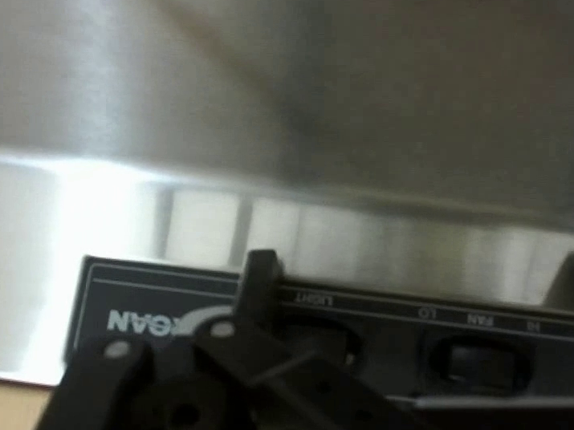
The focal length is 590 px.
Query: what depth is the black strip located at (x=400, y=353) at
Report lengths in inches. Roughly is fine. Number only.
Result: 6
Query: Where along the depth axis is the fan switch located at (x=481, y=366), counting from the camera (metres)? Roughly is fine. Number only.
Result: 0.15
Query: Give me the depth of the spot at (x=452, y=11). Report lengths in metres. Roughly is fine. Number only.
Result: 0.11
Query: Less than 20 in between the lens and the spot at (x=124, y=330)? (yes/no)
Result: Yes.
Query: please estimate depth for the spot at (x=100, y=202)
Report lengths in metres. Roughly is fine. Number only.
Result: 0.17
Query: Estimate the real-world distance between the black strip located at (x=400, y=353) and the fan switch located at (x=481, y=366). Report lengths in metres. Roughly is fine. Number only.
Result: 0.02
